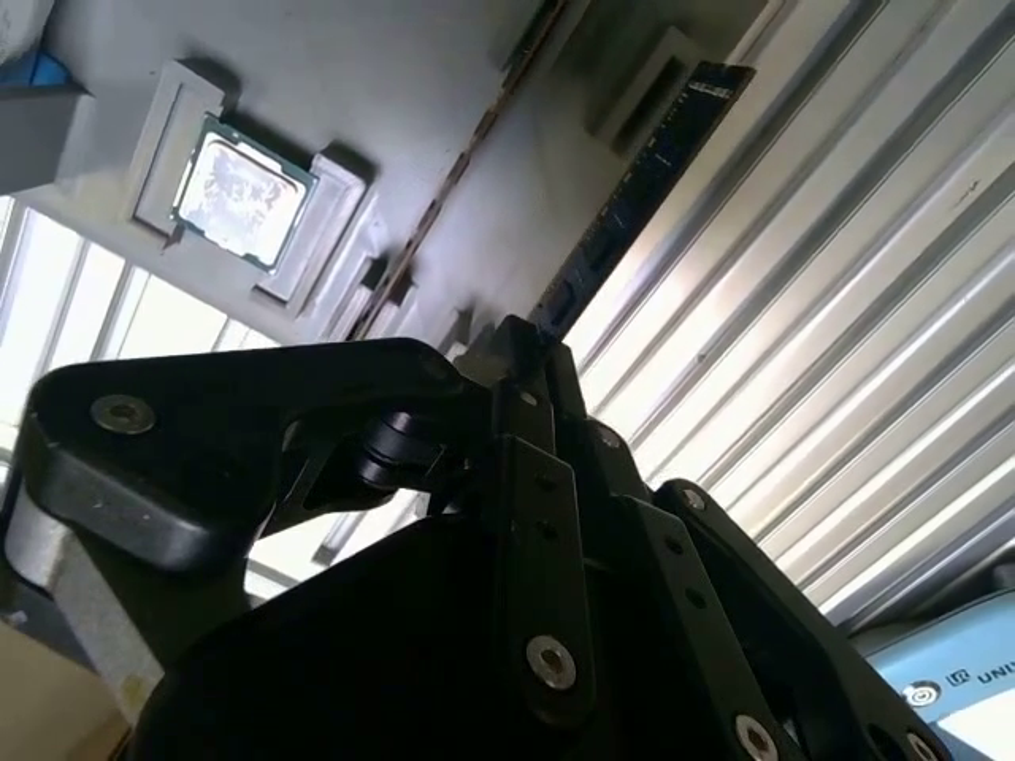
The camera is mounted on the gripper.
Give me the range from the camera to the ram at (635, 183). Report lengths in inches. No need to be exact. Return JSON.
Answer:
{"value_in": 6}
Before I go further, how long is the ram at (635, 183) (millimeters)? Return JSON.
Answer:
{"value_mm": 72}
